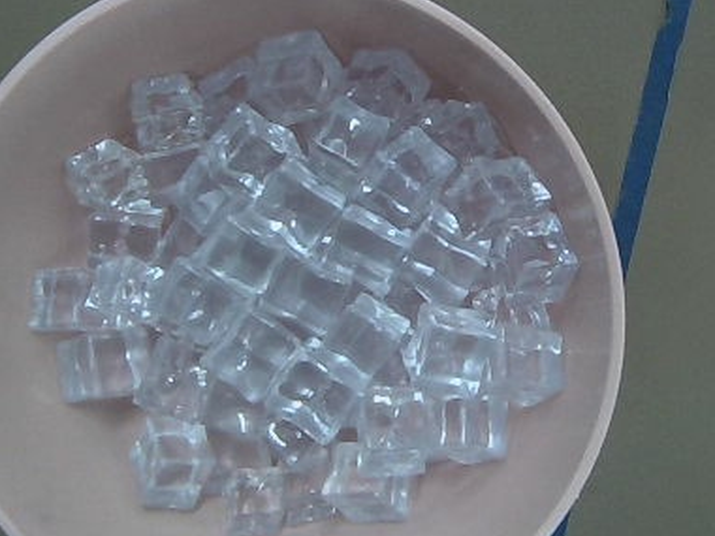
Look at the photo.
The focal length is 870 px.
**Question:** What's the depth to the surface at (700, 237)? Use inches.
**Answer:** approx. 12.6 in

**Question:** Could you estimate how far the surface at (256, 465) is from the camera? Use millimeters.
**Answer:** approx. 313 mm

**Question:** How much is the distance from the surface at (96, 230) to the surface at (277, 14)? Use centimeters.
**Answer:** approx. 9.9 cm

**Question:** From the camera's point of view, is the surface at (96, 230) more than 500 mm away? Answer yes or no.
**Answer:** no

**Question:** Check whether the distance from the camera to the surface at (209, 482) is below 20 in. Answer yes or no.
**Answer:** yes

